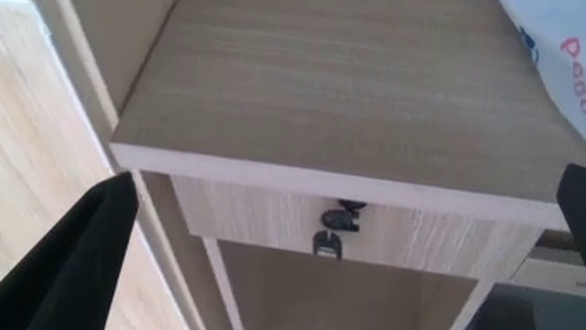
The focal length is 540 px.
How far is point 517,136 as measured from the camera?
387mm

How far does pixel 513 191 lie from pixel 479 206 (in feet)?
0.079

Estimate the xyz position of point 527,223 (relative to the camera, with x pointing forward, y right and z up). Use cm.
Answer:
(36.8, 16.0, -4.0)

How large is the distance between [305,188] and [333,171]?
27 millimetres

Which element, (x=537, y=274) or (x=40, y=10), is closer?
(x=40, y=10)

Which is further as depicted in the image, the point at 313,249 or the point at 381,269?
the point at 381,269

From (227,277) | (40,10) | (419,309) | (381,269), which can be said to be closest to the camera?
(40,10)

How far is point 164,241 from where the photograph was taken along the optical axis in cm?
54.2

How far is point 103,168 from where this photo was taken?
42.5 cm

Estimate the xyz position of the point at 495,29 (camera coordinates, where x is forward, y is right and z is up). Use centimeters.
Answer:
(45.8, 16.8, 11.1)

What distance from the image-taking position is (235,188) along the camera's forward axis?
429 mm

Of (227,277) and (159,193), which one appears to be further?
(227,277)

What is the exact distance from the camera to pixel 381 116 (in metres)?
0.400

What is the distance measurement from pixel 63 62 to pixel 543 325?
0.990 metres

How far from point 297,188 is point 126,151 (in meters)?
0.126

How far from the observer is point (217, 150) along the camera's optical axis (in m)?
0.382

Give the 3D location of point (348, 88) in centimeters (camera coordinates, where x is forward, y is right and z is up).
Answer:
(41.7, 4.2, 5.6)

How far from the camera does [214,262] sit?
58.7 cm

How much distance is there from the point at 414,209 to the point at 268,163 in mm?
121

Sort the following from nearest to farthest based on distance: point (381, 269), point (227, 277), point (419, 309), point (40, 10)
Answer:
point (40, 10) → point (227, 277) → point (419, 309) → point (381, 269)

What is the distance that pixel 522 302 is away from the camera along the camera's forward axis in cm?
104.5

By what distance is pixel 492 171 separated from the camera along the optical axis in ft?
1.207

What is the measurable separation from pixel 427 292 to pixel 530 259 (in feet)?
1.288
